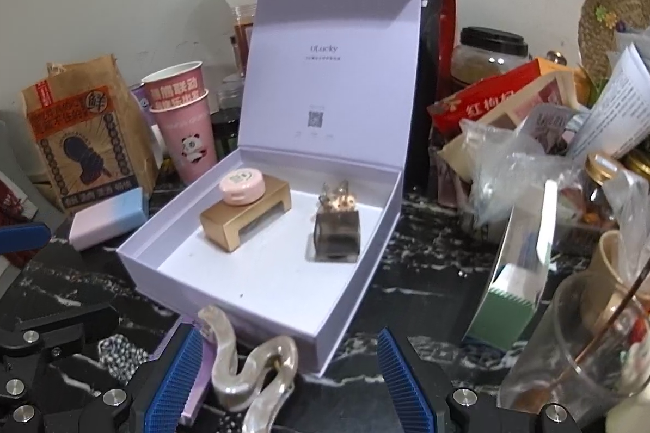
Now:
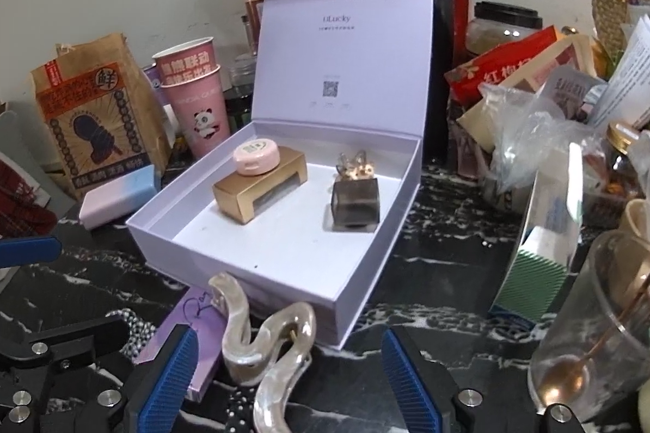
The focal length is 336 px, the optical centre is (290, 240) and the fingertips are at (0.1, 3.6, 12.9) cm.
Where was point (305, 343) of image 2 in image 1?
[288, 373]
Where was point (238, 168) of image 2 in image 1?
[224, 198]
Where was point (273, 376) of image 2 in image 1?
[259, 404]
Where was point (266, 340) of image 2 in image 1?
[252, 371]
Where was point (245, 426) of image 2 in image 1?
out of view
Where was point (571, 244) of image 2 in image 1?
[540, 282]
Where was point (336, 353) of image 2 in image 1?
[317, 380]
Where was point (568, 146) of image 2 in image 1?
[545, 183]
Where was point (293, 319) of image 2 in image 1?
[276, 350]
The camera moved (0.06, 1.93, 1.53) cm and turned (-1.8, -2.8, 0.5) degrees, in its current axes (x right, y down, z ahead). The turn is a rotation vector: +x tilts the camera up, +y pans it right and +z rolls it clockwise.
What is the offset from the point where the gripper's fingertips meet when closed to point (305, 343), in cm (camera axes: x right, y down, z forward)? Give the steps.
Same point in image 1: (288, 373)
Lens distortion: too large to triangulate
Depth ≈ 19.8 cm
Right of the camera ≈ 0.9 cm
Down from the camera ≈ 6.3 cm
From the fingertips = (right, down, depth) − fingertips = (0.9, 6.3, 19.8) − (0.1, 3.6, 12.9) = (0.8, 2.7, 6.9) cm
Between the fingers? no
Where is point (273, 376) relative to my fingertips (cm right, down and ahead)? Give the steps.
Same point in image 1: (259, 404)
Lens distortion: too large to triangulate
Depth ≈ 18.4 cm
Right of the camera ≈ -1.0 cm
Down from the camera ≈ 7.9 cm
From the fingertips = (right, down, depth) − fingertips = (-1.0, 7.9, 18.4) − (0.1, 3.6, 12.9) = (-1.1, 4.3, 5.5) cm
Between the fingers? no
